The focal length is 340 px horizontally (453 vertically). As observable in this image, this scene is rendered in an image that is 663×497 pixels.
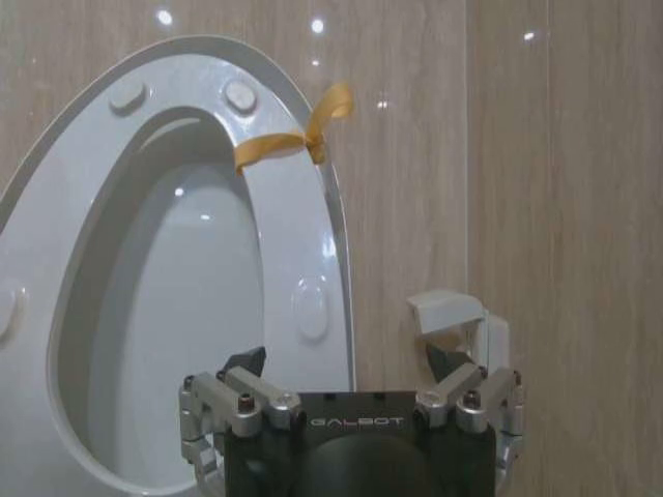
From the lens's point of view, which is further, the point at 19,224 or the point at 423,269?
the point at 423,269

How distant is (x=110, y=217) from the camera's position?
0.376 m

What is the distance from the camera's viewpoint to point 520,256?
1.764ft

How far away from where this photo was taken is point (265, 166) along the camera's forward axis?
37.1cm

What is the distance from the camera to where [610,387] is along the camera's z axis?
37.4cm

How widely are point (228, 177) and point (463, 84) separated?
56.2 centimetres

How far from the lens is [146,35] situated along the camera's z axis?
709 millimetres

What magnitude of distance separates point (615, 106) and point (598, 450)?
293 mm

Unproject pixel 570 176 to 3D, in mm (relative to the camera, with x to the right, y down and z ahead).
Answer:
(300, -75, 433)

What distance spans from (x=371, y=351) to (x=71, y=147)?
0.539 metres

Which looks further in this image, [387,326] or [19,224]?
[387,326]

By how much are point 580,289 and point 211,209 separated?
18.11 inches

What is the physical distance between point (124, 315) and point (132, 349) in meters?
0.031

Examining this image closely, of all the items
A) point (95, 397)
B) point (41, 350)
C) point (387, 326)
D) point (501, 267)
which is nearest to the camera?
point (41, 350)

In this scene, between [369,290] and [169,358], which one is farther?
[369,290]

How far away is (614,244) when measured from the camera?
1.208ft

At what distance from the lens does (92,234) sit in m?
0.361

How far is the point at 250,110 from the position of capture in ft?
1.250

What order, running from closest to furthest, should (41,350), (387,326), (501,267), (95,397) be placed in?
1. (41,350)
2. (95,397)
3. (501,267)
4. (387,326)

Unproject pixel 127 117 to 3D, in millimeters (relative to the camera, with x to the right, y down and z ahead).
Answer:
(-233, -115, 377)

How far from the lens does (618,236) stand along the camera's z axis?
1.193ft

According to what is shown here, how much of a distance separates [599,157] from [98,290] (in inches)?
22.80

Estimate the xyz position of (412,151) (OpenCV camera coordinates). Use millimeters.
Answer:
(164, -165, 725)
